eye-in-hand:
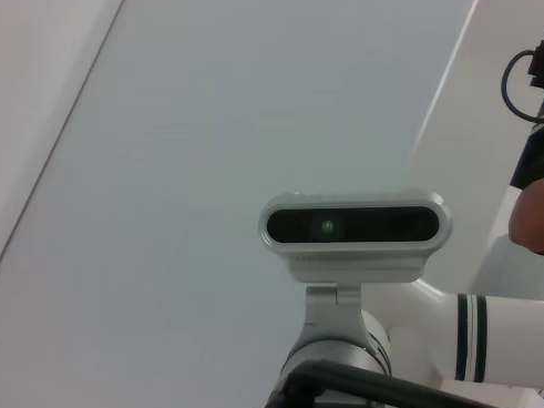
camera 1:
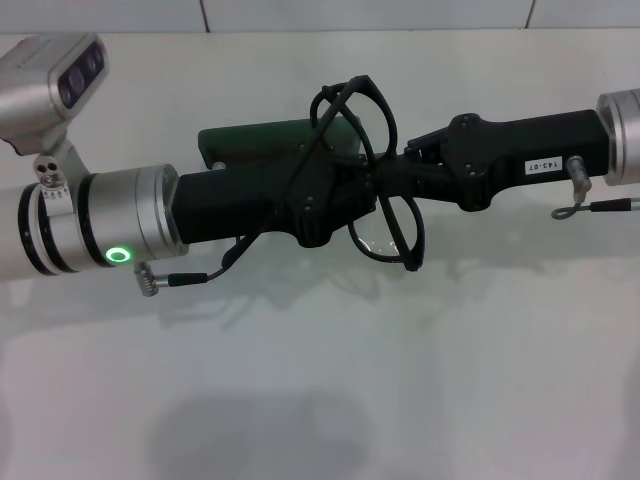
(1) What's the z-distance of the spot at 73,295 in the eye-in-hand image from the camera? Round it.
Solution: 75 cm.
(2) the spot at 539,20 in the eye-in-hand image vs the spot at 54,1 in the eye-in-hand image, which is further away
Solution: The spot at 539,20 in the eye-in-hand image.
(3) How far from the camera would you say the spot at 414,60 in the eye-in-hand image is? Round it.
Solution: 75 cm.
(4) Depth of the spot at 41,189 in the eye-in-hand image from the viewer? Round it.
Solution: 77 cm.
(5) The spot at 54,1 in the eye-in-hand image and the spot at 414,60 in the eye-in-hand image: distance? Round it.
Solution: 38 cm.
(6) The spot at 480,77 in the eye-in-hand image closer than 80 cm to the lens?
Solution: Nope.
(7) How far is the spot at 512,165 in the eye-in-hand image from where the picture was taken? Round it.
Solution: 191 cm.
